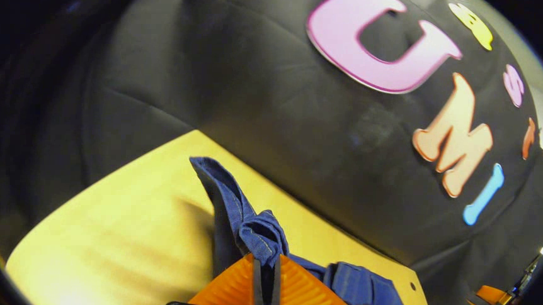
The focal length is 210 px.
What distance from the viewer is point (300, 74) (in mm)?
366

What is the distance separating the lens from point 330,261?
1.205 feet

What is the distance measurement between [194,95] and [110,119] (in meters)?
0.246

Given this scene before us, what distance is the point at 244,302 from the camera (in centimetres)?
7.0

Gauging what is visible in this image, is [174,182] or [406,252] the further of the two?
[406,252]

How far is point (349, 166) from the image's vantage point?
431mm

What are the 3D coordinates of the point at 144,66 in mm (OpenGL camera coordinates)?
(-281, 230, -349)

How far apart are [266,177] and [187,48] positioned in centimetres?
38.7

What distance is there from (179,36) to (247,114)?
0.854 ft

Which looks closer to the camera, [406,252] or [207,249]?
[207,249]

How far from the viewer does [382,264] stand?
0.476 m

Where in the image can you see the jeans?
(247, 226)

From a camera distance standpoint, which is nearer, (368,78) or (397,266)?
(368,78)

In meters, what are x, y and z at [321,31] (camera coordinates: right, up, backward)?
(0.097, 0.276, -0.322)

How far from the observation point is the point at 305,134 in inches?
16.43

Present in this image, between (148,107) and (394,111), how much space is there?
0.540 meters

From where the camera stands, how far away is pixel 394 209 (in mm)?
459

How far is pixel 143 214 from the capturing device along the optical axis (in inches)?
8.70
